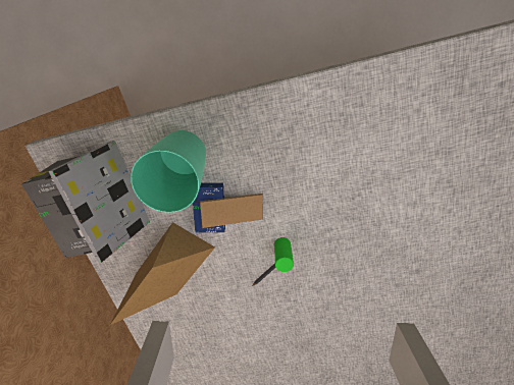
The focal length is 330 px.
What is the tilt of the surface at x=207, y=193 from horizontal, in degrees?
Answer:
approx. 2 degrees
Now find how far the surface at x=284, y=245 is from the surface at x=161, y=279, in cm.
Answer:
approx. 20.0 centimeters
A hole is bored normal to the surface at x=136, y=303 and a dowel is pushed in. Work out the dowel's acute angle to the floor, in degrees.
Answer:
approx. 36 degrees
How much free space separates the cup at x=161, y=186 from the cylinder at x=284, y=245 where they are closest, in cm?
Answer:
approx. 17.3 centimeters
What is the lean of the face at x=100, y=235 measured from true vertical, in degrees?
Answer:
approx. 24 degrees
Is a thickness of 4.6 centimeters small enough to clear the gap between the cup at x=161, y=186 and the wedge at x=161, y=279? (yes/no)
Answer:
yes
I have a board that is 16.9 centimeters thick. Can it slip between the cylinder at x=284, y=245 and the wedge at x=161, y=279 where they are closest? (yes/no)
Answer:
no
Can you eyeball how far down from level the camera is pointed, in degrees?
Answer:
approx. 64 degrees
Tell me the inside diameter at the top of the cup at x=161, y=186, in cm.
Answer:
approx. 8.0 centimeters
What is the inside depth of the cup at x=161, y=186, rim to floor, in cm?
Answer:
approx. 10.7 centimeters
